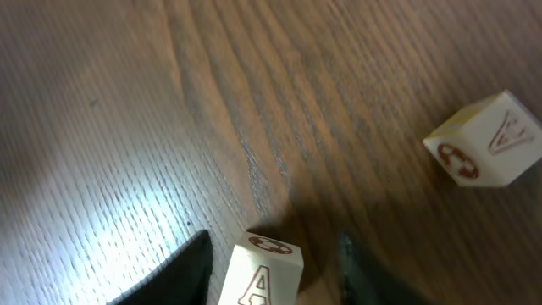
<question>I'm the arm. In my wrist camera, how far is the block at 484,145 above or below where I'm pointing?
A: 2.6 cm down
B: 2.6 cm up</question>
<answer>B</answer>
<question>left or right of the gripper, the block at 484,145?
A: right
B: left</question>
<answer>A</answer>
<question>Along the tool's pointing axis, how far past the tip is the block at 484,145?
A: 3.5 cm
B: 15.7 cm
C: 7.4 cm</question>
<answer>A</answer>
